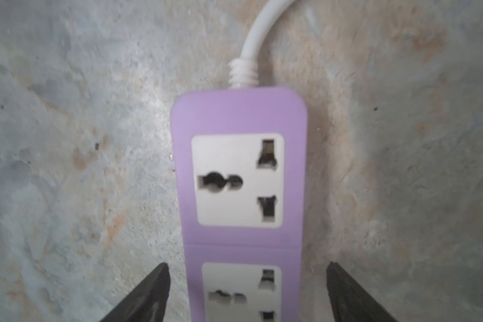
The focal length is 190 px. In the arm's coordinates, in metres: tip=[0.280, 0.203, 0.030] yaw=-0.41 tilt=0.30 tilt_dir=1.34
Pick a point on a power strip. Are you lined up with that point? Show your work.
Power strip: at (239, 131)
Where the gripper would land: (249, 271)
Offset right in the picture: about -0.003 m
Offset up in the picture: about 0.065 m
Picture right, in the arm's axes = (cos(yaw), sin(yaw)) = (cos(-0.41), sin(-0.41)) = (0.917, -0.399)
Picture up, in the arm's axes = (-sin(yaw), cos(yaw)) = (0.399, 0.917)
Move = offset right * picture right + offset up * picture up = -0.003 * (0.917, -0.399) + 0.065 * (0.399, 0.917) = (0.023, 0.061) m
Target = tip + move = (0.280, 0.203) + (0.023, 0.061) = (0.303, 0.264) m
Distance to move = sqrt(0.023^2 + 0.061^2) = 0.065 m
Lined up (within 0.02 m)? 0.065 >= 0.02, so no
